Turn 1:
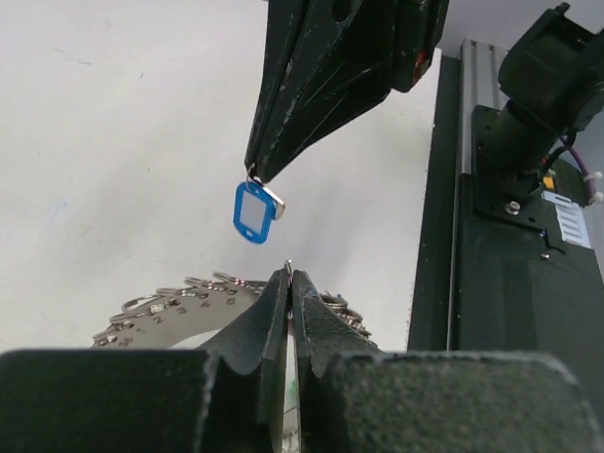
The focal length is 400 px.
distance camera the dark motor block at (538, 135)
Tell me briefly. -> 39.0 cm from the camera.
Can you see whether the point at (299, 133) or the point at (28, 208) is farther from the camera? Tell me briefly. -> The more distant is the point at (28, 208).
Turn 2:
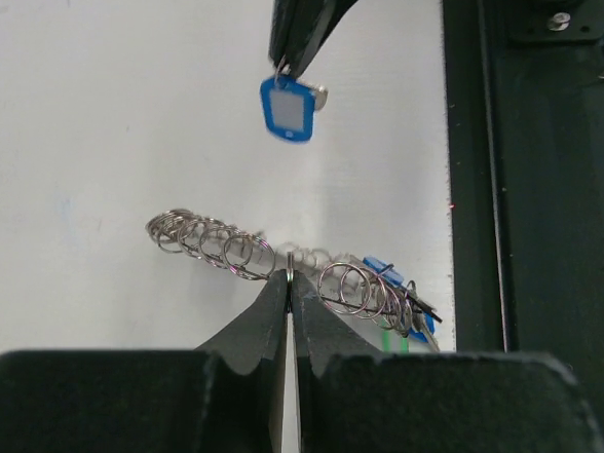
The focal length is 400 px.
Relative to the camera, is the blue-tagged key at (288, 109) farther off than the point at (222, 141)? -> No.
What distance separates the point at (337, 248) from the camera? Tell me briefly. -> Around 29.1 cm.
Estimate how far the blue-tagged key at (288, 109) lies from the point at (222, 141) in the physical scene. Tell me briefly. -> Roughly 17.0 cm.
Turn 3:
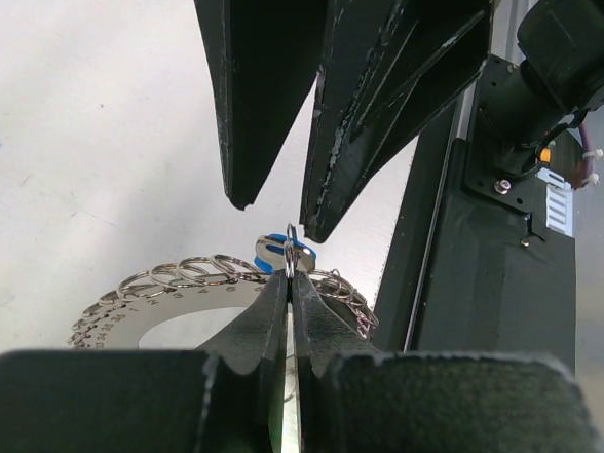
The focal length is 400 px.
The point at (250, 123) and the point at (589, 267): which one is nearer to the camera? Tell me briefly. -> Should be the point at (250, 123).
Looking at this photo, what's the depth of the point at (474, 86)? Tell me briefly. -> 43.4 cm from the camera.
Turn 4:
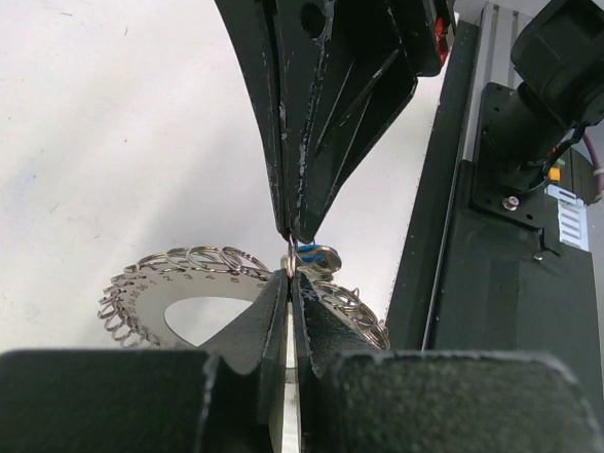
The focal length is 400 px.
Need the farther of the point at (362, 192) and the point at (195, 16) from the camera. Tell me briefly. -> The point at (195, 16) is the more distant one.
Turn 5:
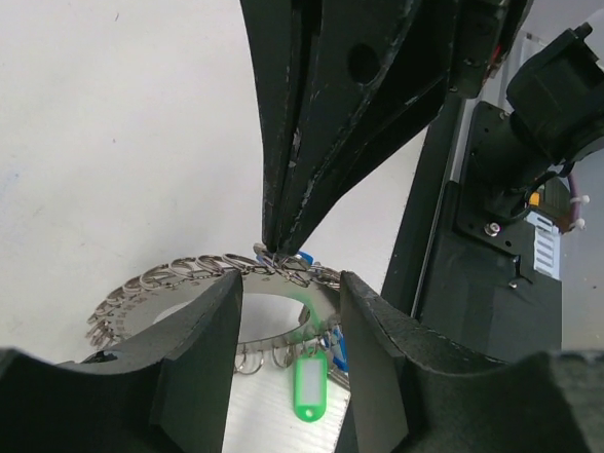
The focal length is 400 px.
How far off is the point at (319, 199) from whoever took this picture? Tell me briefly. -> The depth is 13.3 cm.
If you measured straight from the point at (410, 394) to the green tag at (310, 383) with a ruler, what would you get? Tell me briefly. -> I'd say 23.6 cm.
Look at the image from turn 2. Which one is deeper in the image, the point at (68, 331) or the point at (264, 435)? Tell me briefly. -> The point at (68, 331), by depth.
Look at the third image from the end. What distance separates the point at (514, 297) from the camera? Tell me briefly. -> Estimated at 33.1 cm.
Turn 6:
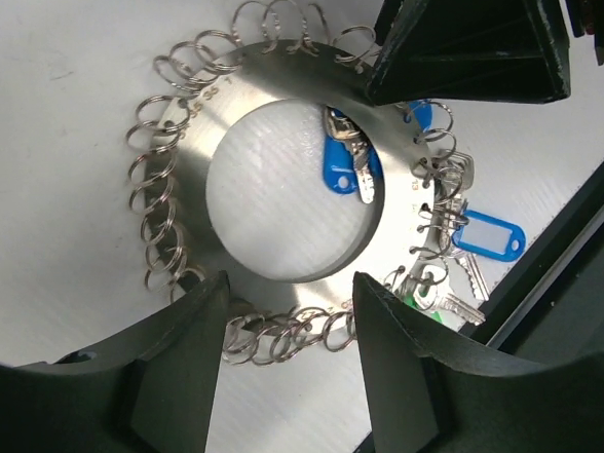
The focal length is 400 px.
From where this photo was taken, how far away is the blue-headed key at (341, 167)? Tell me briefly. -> 19.7 cm from the camera.
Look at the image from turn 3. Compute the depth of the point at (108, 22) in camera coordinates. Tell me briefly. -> 35.8 cm.
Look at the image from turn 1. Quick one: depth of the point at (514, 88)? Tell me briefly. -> Looks like 37.5 cm.
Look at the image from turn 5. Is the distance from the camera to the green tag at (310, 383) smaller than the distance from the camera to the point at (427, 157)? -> Yes.
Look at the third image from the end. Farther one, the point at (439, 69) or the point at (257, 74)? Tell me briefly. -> The farther one is the point at (439, 69).
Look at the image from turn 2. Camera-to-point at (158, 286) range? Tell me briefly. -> Approximately 29.5 cm.
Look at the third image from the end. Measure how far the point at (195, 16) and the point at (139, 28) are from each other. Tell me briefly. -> roughly 6.7 cm
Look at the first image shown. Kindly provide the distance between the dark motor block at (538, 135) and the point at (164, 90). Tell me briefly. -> approx 39.5 cm
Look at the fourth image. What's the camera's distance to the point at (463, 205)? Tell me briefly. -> I'd say 37.4 cm.
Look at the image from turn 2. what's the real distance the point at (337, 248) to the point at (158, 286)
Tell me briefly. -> It's about 13.4 cm.
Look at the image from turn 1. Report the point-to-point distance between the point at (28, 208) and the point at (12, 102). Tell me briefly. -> Close to 15.7 cm.
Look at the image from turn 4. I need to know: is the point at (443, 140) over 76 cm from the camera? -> No.
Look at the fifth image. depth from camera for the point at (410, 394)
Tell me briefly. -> Approximately 6.0 cm.
